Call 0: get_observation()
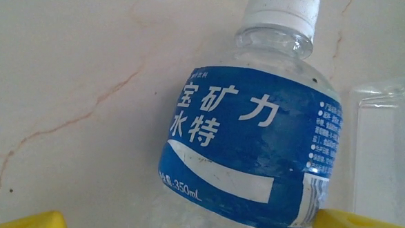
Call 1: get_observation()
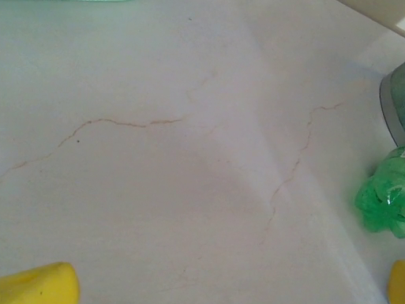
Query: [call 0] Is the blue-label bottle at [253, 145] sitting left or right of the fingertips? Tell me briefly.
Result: Right, that's it.
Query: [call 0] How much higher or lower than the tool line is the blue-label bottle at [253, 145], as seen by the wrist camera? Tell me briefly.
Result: Roughly 3.1 centimetres up.
